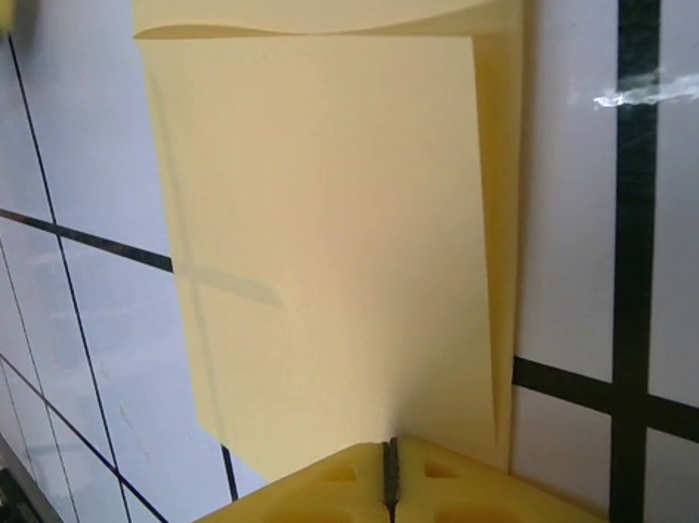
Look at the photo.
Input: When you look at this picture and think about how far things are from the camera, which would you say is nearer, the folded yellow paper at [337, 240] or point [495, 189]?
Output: Looks like point [495, 189].
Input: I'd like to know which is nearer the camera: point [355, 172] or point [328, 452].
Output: Point [355, 172] is closer to the camera.
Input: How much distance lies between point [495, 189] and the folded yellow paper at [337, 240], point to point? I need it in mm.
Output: 30mm or so.
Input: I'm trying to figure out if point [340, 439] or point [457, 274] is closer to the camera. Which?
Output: Point [457, 274] is nearer.
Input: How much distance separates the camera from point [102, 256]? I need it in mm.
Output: It's roughly 179mm from the lens.
